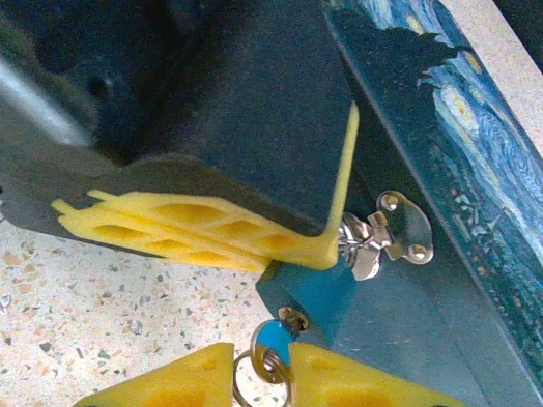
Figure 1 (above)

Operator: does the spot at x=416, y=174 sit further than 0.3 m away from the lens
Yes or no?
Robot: No.
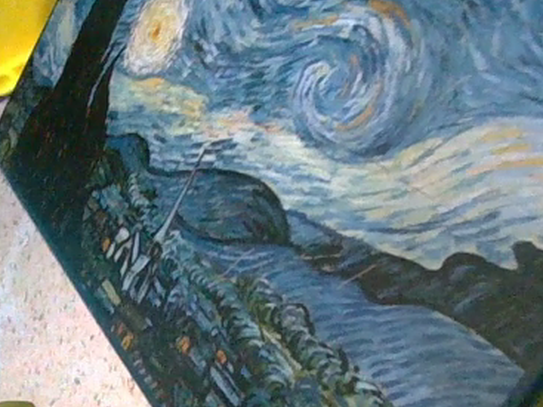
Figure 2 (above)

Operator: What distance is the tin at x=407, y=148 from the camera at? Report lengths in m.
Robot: 0.087 m.
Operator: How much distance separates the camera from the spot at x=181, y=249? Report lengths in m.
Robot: 0.114 m.
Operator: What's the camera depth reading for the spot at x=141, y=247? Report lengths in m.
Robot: 0.123 m.
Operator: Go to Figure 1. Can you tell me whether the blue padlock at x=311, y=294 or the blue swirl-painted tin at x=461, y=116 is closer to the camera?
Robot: The blue padlock.
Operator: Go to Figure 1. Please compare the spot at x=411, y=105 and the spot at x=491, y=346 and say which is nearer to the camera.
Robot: The spot at x=491, y=346.
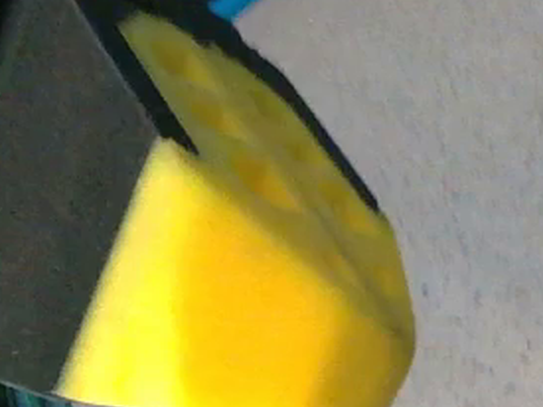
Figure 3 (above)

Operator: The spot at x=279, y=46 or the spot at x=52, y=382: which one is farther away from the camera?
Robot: The spot at x=279, y=46.
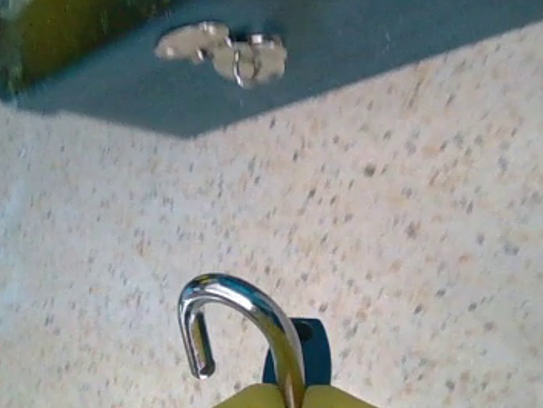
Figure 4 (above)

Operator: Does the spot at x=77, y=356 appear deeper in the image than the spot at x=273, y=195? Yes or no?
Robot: Yes.
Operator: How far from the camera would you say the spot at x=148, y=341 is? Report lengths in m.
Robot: 0.252 m.
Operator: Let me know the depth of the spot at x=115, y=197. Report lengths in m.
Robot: 0.278 m.
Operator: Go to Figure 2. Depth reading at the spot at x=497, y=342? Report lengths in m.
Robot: 0.073 m.
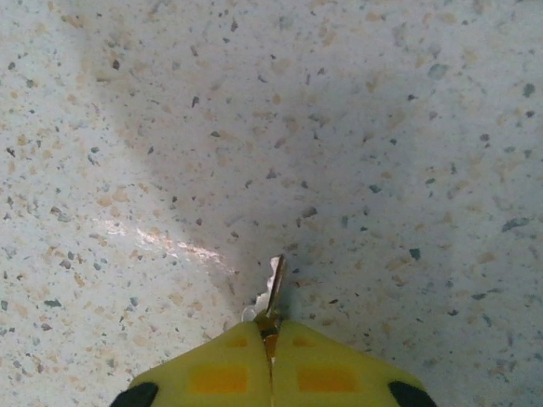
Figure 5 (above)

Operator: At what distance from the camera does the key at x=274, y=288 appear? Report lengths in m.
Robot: 0.092 m.
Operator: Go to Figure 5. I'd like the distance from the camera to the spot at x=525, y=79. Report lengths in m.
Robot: 0.073 m.
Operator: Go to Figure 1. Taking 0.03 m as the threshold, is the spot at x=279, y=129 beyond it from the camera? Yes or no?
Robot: Yes.
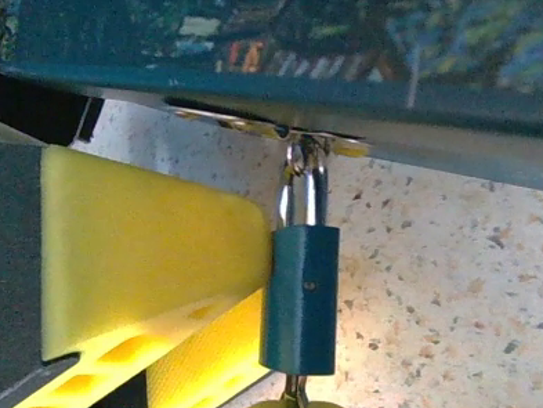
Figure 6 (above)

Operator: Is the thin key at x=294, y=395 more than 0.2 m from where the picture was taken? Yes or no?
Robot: No.
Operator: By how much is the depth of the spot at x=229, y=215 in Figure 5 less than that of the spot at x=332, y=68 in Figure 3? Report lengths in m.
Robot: 0.464 m.
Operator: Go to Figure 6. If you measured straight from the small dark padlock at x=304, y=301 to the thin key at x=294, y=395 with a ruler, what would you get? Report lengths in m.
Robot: 0.017 m.
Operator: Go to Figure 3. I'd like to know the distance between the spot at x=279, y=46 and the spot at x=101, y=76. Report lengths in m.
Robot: 0.532 m.
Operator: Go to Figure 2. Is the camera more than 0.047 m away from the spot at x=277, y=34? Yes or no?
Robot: Yes.
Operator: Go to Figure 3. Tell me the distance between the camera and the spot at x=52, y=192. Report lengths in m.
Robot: 0.099 m.
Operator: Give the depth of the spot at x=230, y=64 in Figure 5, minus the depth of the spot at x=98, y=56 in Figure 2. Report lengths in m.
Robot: -0.070 m.
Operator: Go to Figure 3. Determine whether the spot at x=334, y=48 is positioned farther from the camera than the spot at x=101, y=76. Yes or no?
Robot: Yes.
